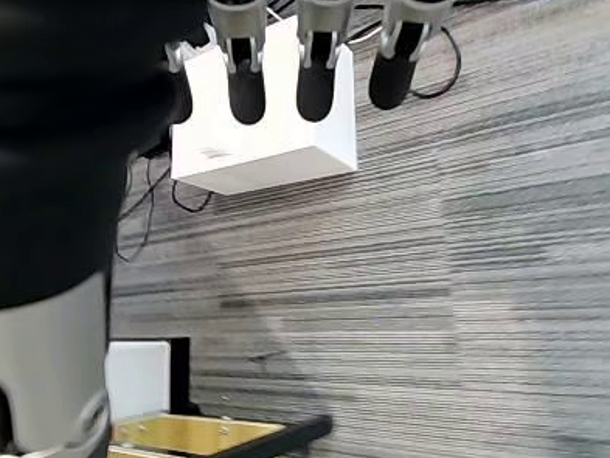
How far does the camera sit from pixel (391, 52) in inches?
That's 6.5 inches.

Tell me if pixel (72, 232) is farther away than pixel (247, 70). Write 1 for yes and 0 for no.
0

Is pixel (95, 146) more remote from the camera than pixel (318, 64)? Write 1 for yes and 0 for no.
0

Say how far pixel (318, 64) is from pixel (247, 70). (Unit: inches)
Around 1.0 inches, point to point.

How far is pixel (72, 232) to pixel (17, 50) in inches?
Around 0.9 inches.

How far off is pixel (6, 50) from whoever took this picture in inches?
Roughly 1.6 inches from the viewpoint.

Compute the depth of pixel (17, 50) in camera coordinates. (Unit: inches)
The camera is 1.6 inches from pixel (17, 50).

